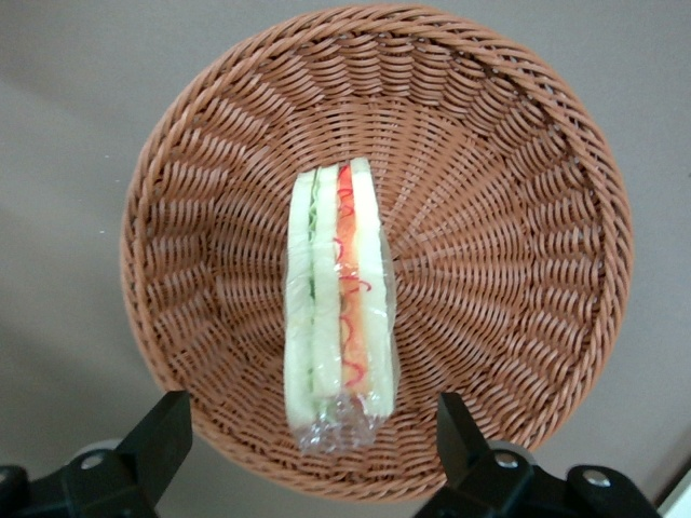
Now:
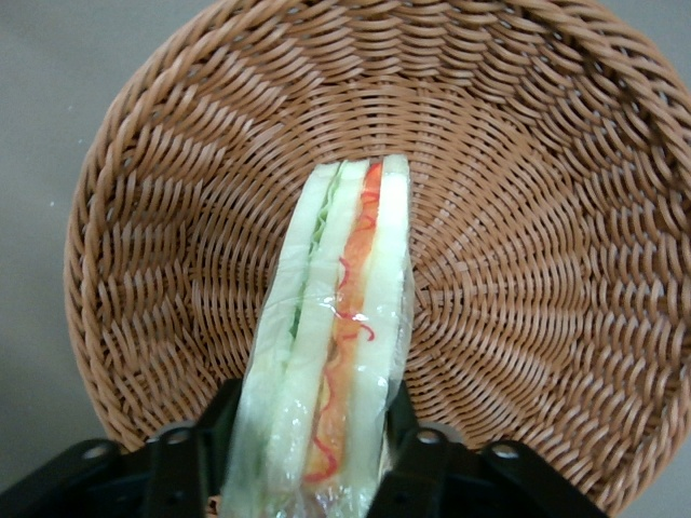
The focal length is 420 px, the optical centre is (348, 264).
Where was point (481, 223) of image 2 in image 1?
[432, 201]
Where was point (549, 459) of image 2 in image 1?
[515, 384]
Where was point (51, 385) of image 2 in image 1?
[117, 375]
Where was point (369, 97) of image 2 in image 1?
[332, 116]
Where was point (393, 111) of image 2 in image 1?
[352, 124]
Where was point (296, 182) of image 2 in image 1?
[285, 189]
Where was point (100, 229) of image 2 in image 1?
[144, 243]
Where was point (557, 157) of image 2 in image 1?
[488, 140]
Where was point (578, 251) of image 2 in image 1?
[517, 214]
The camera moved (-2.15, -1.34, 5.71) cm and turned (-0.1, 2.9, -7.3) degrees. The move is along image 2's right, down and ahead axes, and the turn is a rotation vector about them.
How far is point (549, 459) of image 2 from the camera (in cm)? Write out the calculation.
Match in image 1: (515, 384)
Lens distortion: small
Without the rotation = (515, 384) rotated by (0.1, -2.9, 7.3) degrees = (475, 400)
Disparity in x = 475 - 549 = -74 px
Pixels from centre = 475 - 348 = 127 px
Depth = (focal length · move right - pixels from centre · move ahead) / disparity = (420 · (-2.15) - 127 · 5.71) / (-74) = (-903 - 725.17) / (-74) = -1628.17 / (-74) = 22.0 cm
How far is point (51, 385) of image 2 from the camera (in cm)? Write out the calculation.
Match in image 1: (117, 375)
Lens distortion: small
Without the rotation = (117, 375) rotated by (0.1, -2.9, 7.3) degrees = (76, 345)
Disparity in y = 345 - 385 = -40 px
Pixels from centre = 345 - 264 = 81 px
Depth = (focal length · move down - pixels from centre · move ahead) / disparity = (420 · (-1.34) - 81 · 5.71) / (-40) = (-562.8 - 462.51) / (-40) = -1025.31 / (-40) = 25.6 cm
